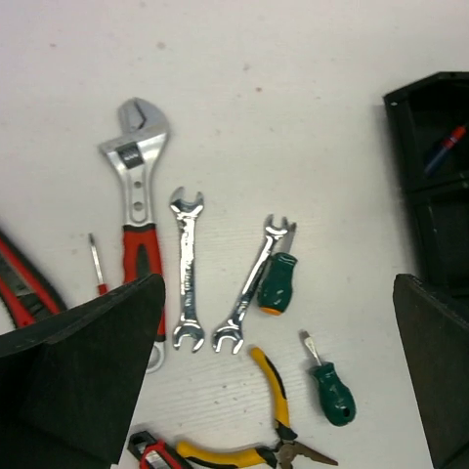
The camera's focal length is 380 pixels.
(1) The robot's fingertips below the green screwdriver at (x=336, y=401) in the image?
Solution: No
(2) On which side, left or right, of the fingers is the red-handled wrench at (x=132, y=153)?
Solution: Left
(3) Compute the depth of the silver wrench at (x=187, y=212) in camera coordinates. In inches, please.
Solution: 14.6 inches
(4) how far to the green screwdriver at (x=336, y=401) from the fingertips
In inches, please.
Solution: 10.3 inches
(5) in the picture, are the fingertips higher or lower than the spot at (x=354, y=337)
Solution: Higher
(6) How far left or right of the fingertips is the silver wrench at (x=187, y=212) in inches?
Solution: Left 3.8 inches
